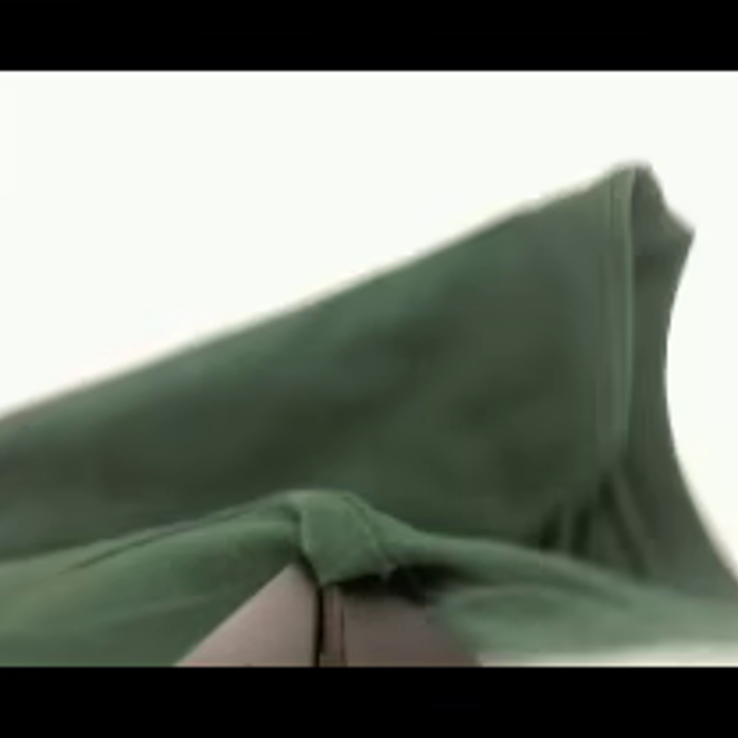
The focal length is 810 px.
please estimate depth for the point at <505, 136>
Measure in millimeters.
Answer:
Looks like 350 mm.
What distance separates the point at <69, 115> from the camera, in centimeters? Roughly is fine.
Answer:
Estimated at 45 cm.
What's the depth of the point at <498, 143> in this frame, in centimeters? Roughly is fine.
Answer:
It's about 35 cm away.
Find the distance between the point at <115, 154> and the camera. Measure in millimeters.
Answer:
About 430 mm.
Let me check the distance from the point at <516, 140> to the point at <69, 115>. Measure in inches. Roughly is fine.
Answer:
Approximately 10 in.
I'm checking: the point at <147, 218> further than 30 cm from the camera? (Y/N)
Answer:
Y.
